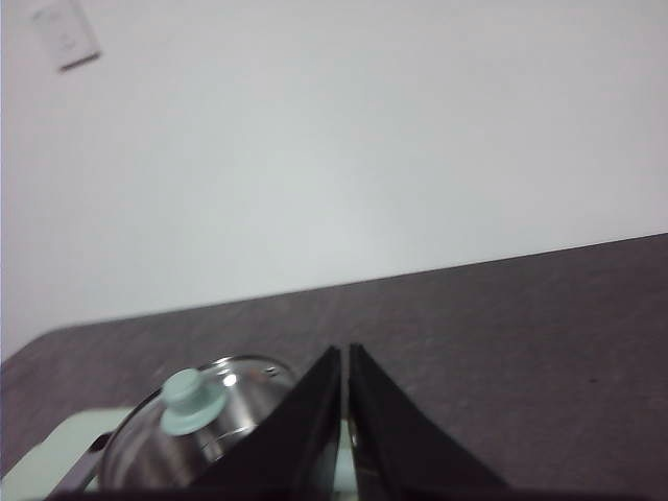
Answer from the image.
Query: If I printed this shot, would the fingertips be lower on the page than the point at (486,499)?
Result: no
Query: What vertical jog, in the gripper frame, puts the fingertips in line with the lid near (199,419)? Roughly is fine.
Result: 16 cm down
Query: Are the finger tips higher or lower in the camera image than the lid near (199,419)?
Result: higher
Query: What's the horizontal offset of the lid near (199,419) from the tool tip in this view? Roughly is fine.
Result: 10 cm left
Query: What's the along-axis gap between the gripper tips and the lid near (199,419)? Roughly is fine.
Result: ~16 cm
